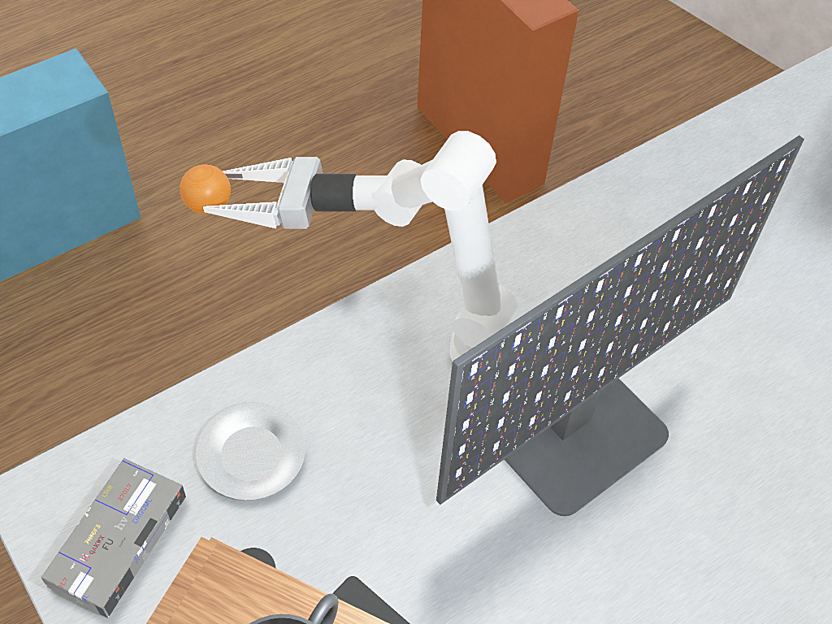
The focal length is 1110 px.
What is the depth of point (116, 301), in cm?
265.3
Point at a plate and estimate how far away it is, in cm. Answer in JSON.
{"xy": [250, 451], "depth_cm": 155.3}
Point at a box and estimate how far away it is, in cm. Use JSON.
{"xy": [114, 537], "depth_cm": 143.8}
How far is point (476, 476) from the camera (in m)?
1.403
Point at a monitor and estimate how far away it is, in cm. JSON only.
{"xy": [598, 349], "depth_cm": 136.5}
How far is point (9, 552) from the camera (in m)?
1.461
